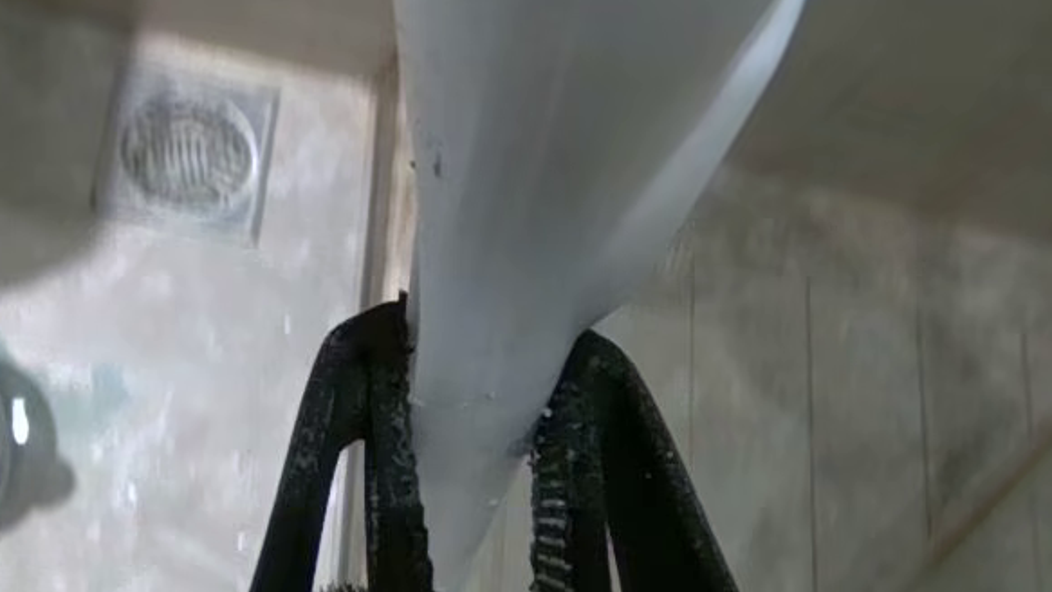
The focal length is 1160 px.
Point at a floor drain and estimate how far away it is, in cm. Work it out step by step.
Position in the image: (183, 168)
Opposite edges: (108, 135), (266, 166)
Span in pixels = sqrt((266 - 108)**2 + (166 - 135)**2) = 161 px
Actual span ~ 9.7 cm
Depth = focal length * actual span / span in pixels = 1160 * 9.7 / 161 = 69.9 cm
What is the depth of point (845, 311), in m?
0.77
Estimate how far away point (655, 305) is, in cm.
73.7
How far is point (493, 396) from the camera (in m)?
0.11
